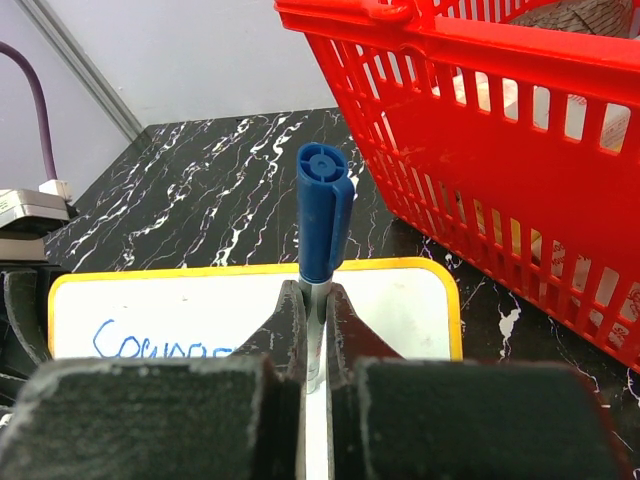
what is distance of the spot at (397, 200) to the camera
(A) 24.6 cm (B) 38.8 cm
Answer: B
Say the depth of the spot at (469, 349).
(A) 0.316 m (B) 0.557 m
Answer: A
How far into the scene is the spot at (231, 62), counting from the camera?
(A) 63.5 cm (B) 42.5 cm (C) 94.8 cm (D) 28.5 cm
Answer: A
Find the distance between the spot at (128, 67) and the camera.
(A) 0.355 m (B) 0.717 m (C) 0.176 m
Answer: B
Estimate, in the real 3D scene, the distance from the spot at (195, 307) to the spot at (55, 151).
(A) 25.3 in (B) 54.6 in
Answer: A
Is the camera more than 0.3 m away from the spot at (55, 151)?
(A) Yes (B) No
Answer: A
